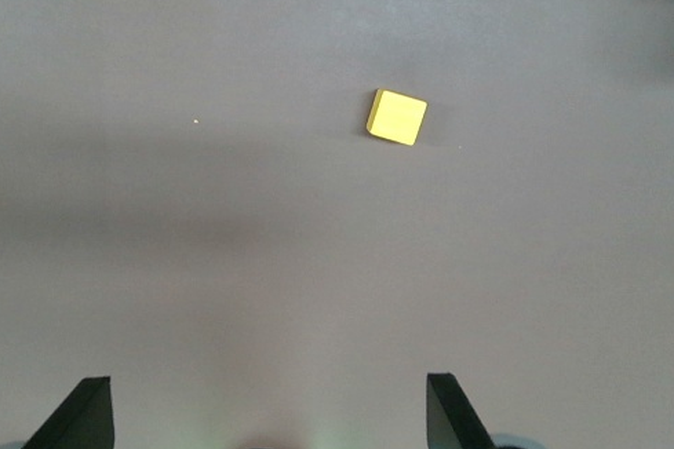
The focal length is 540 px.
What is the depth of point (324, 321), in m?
0.69
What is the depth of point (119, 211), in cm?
65.6
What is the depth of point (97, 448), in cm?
14.0
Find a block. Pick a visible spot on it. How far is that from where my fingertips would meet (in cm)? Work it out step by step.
Where the fingertips would meet: pixel (270, 385), depth ≈ 16.4 cm
Block: pixel (397, 115), depth ≈ 57.7 cm
Forward = object depth - fingertip depth = 57.7 - 16.4 = 41.3 cm
Right of the fingertips ≈ 11.1 cm
Down from the fingertips ≈ -14.2 cm
Straight-line distance = √(forward² + right² + down²) = √(41.3² + 11.1² + (-14.2)²) = 45.1 cm
